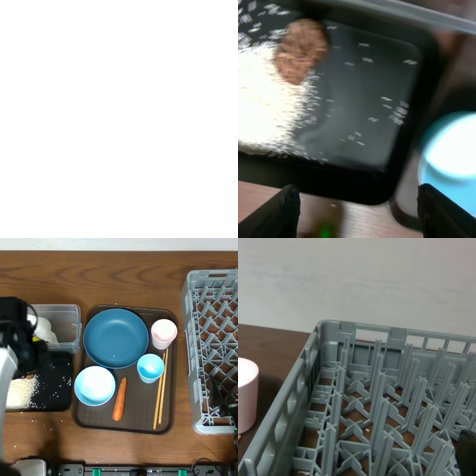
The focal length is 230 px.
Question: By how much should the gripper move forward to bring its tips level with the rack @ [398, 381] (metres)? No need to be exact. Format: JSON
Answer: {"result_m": 0.32}

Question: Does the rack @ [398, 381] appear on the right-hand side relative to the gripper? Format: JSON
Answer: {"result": true}

